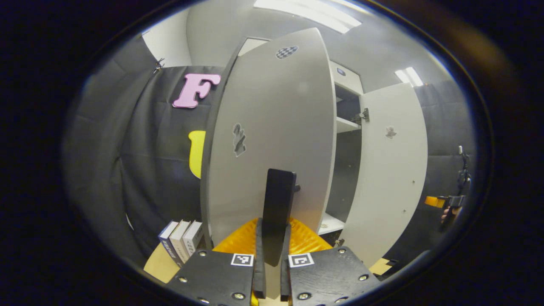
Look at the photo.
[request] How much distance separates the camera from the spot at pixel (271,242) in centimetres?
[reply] Roughly 9.5 cm from the viewpoint.
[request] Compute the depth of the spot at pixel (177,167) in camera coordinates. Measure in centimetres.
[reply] Roughly 27.4 cm from the viewpoint.
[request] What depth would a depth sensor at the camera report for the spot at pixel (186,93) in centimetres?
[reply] Somewhere near 26.6 cm.
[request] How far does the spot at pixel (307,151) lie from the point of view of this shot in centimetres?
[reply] 10.3 cm.
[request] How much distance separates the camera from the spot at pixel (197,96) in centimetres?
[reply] Roughly 28.2 cm from the viewpoint.
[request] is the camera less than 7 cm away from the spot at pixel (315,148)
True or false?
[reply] False.
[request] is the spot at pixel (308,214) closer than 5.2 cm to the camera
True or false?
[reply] False.
